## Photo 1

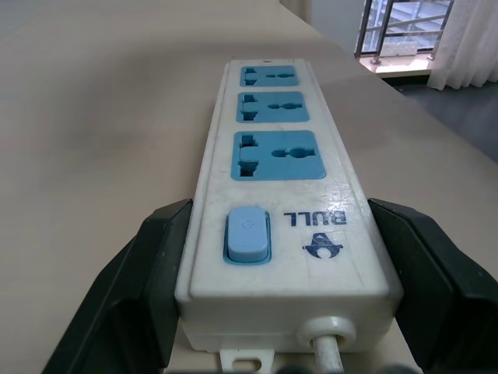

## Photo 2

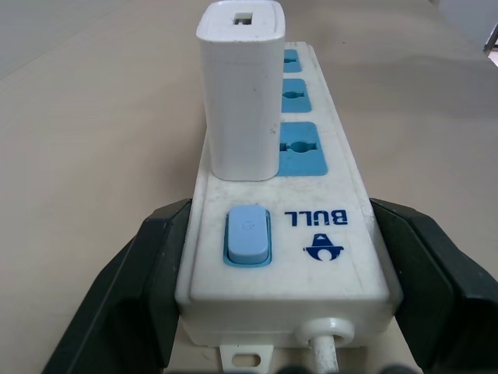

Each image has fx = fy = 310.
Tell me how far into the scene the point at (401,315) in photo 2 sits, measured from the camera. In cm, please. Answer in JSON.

{"result_cm": 7.5}

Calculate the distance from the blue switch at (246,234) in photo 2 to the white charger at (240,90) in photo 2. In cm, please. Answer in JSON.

{"result_cm": 3.9}

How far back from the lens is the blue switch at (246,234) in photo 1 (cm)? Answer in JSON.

{"result_cm": 8.2}

